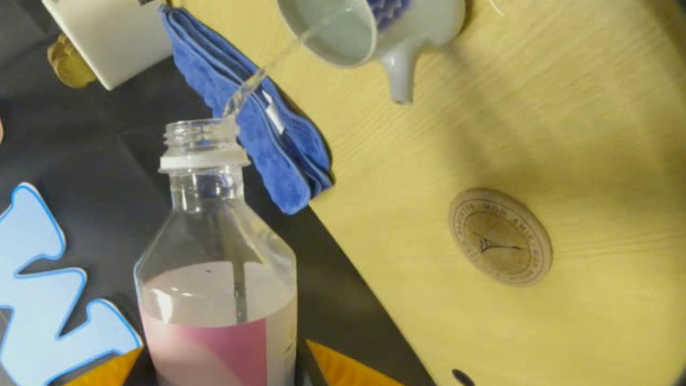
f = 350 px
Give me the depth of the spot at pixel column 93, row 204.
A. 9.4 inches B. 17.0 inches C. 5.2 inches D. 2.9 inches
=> B
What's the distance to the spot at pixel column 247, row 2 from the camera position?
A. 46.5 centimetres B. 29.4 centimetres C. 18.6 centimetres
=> B
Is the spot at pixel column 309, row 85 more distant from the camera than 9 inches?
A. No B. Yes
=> B
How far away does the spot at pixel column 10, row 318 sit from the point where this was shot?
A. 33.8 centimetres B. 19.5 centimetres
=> A
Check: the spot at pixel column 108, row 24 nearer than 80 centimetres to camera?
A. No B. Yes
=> B
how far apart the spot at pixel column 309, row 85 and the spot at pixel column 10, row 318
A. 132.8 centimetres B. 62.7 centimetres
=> B
